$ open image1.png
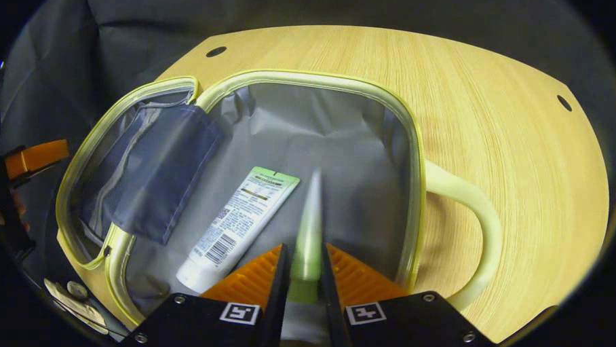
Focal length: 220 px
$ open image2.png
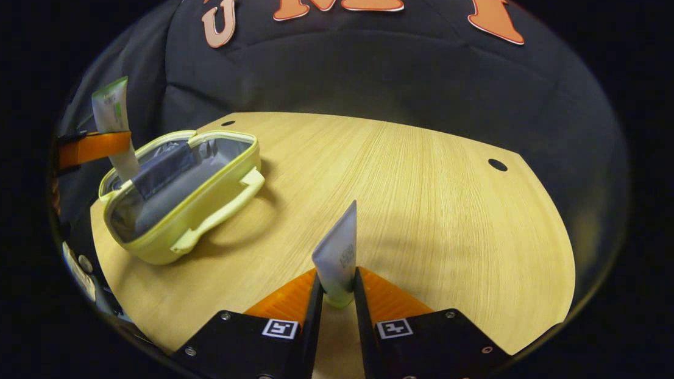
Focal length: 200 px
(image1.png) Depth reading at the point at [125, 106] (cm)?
24.3 centimeters from the camera.
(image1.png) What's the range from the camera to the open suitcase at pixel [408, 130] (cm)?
About 14.8 centimeters.
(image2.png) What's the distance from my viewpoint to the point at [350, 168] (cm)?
It's roughly 34.1 centimeters from the lens.
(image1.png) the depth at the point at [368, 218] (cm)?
The point at [368, 218] sits about 17.8 centimeters away.
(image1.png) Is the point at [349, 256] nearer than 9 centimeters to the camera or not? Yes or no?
no
